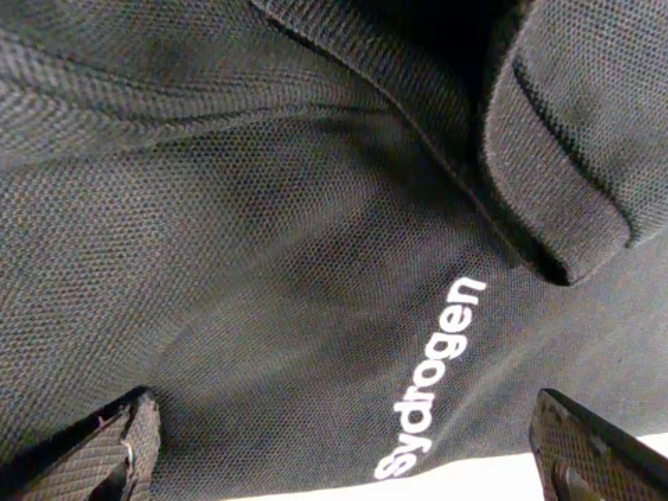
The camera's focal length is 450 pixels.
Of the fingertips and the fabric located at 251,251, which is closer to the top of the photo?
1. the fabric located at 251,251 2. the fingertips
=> 1
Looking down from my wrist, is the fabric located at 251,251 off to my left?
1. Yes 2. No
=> 1
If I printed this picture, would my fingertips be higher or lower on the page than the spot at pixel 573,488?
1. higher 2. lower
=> 1
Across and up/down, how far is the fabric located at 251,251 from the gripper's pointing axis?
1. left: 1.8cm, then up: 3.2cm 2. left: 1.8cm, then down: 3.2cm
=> 1
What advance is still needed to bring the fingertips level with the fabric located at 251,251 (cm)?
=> 1.1cm
